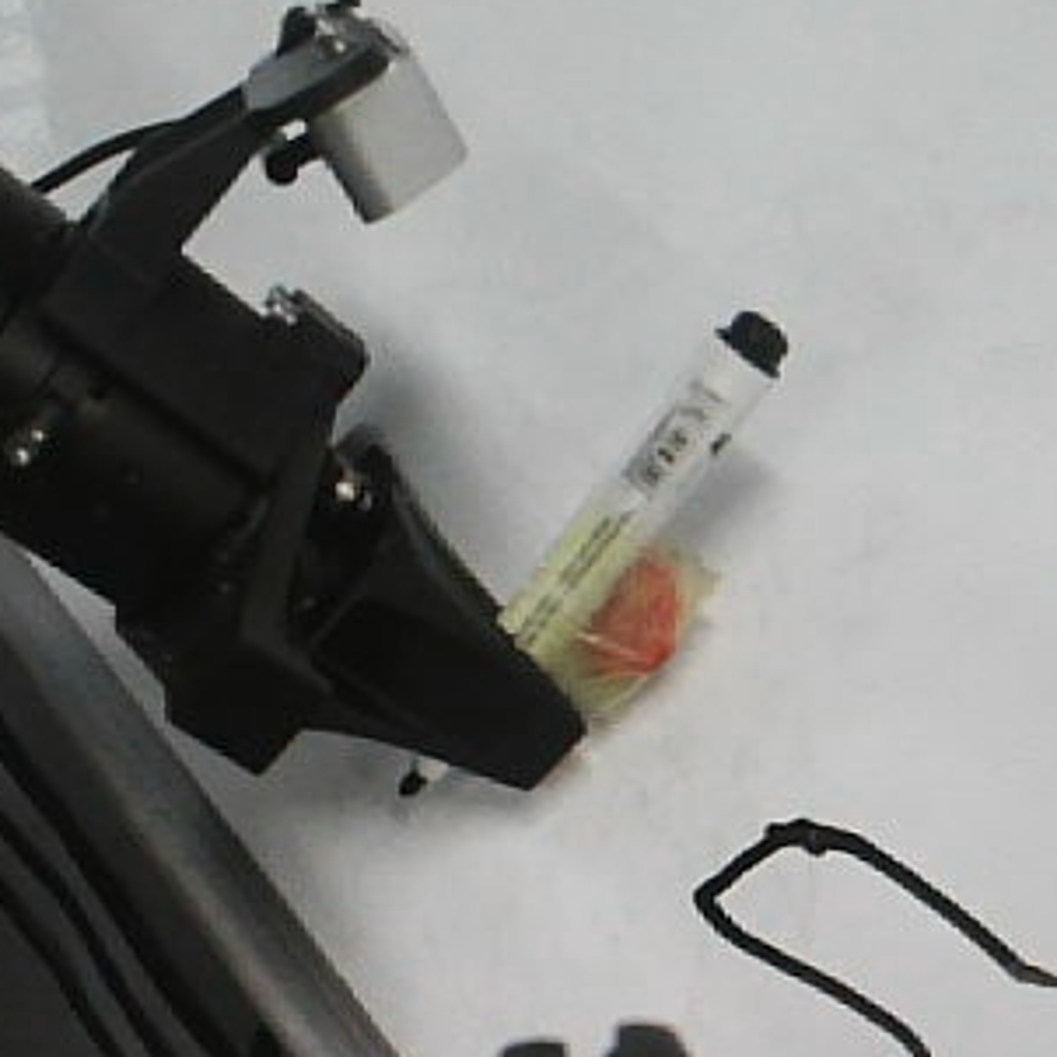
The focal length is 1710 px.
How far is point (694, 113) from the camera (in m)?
0.41
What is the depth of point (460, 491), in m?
0.41
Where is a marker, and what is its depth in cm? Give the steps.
Pixel: (736, 369)
Edges: (525, 649), (768, 323)
Size in pixels = sqrt((768 - 525)^2 + (649 - 323)^2) = 407 px
True size ≈ 8.6 cm
Distance = focal length * true size / size in pixels = 1710 * 8.6 / 407 = 36.1 cm
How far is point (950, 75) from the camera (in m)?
0.38
